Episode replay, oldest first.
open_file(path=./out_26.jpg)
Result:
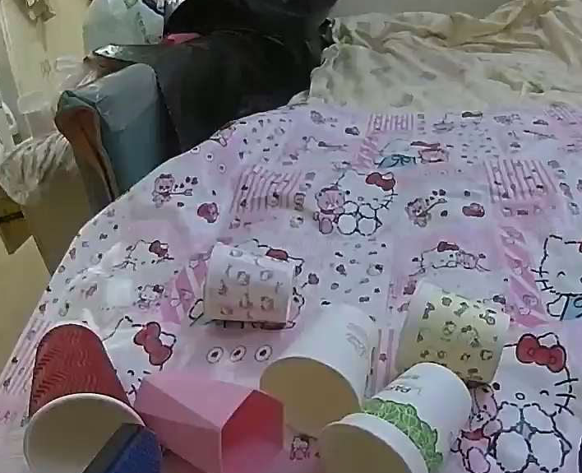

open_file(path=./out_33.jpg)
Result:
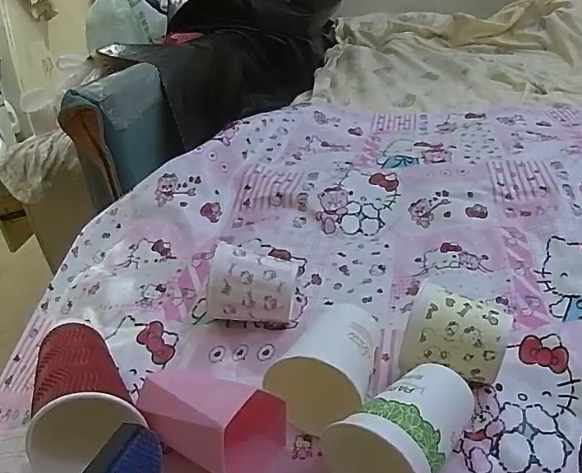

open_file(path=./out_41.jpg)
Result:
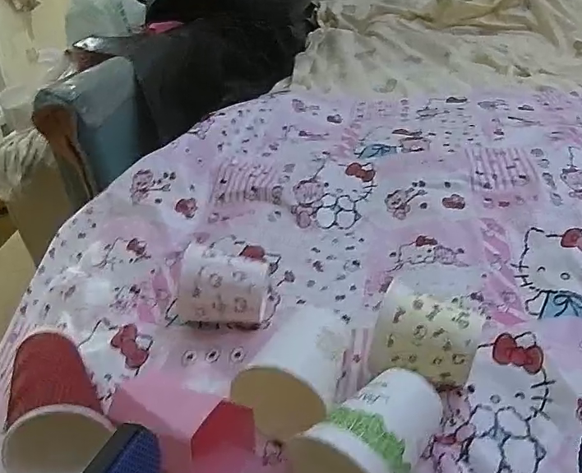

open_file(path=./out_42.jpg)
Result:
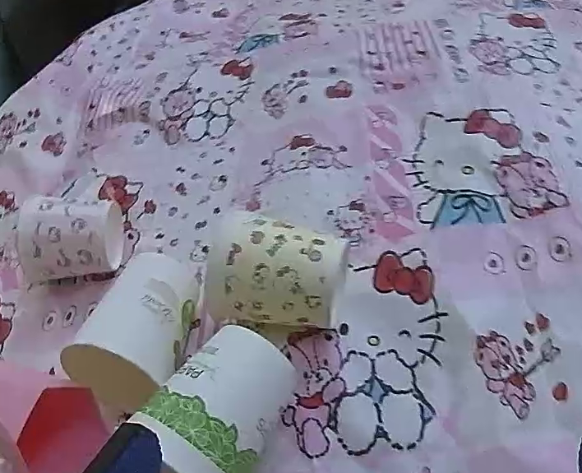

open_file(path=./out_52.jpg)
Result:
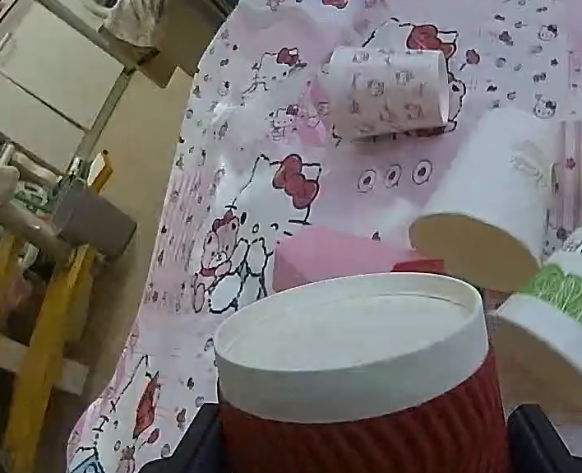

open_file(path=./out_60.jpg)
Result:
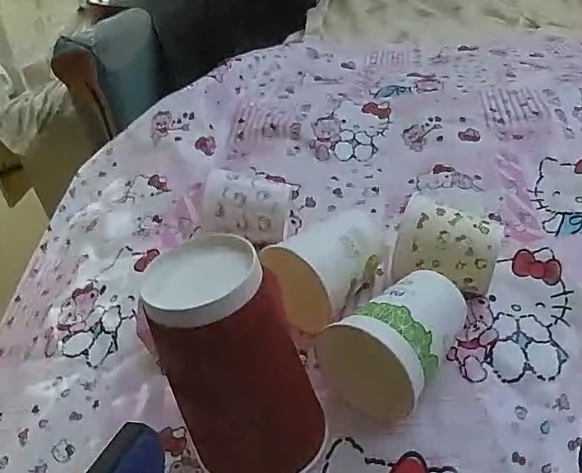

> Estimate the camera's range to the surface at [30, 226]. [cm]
The camera is 181.3 cm from the surface at [30, 226].
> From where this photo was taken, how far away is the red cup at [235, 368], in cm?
Somewhere near 22.5 cm.
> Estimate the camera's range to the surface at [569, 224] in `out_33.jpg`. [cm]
The camera is 48.8 cm from the surface at [569, 224] in `out_33.jpg`.
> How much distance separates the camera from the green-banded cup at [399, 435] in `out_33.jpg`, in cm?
Around 24.5 cm.
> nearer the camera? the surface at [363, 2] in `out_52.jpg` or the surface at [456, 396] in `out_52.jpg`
Closer: the surface at [456, 396] in `out_52.jpg`
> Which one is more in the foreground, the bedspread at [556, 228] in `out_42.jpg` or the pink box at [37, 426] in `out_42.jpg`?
I'd say the pink box.
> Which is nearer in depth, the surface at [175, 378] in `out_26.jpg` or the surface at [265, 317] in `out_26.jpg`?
It looks like the surface at [175, 378] in `out_26.jpg` is nearer.
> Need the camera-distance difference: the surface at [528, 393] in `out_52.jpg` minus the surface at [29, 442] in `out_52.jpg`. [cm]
That's about -106.8 cm.
